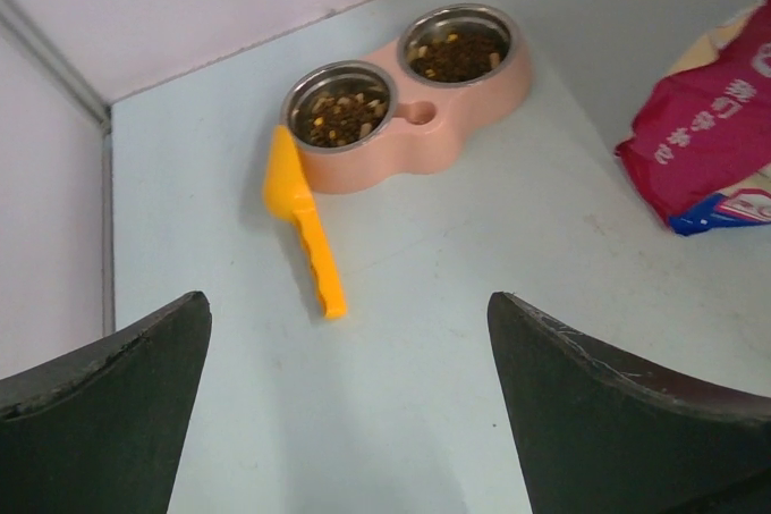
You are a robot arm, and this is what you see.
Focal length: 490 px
The gripper's remaining advance to be level with the bag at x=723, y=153 is 198 mm.
The yellow plastic scoop lies roughly 359 mm from the fingertips.
To bring the tool in line with the bag, nudge it right.
